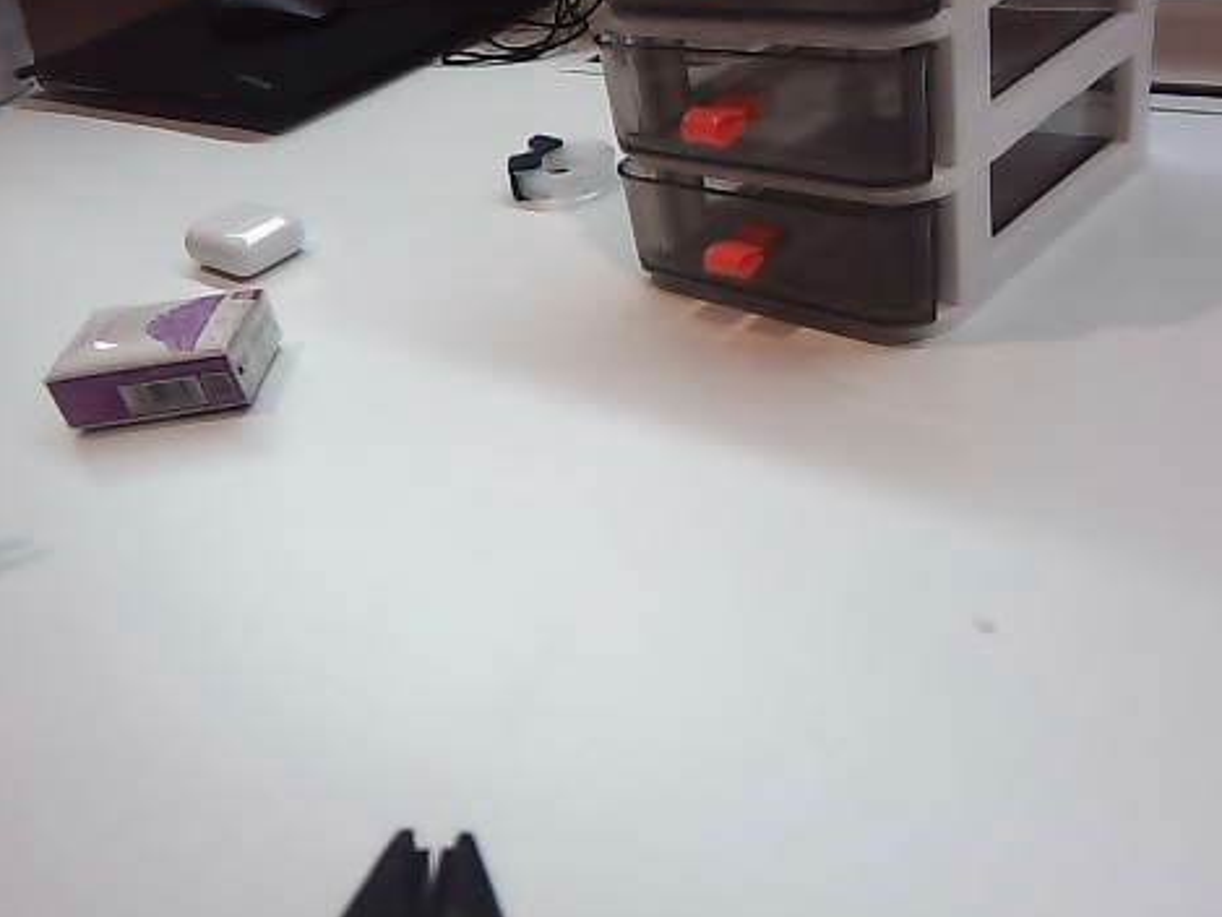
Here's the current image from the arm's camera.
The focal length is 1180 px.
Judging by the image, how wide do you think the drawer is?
~38 mm.
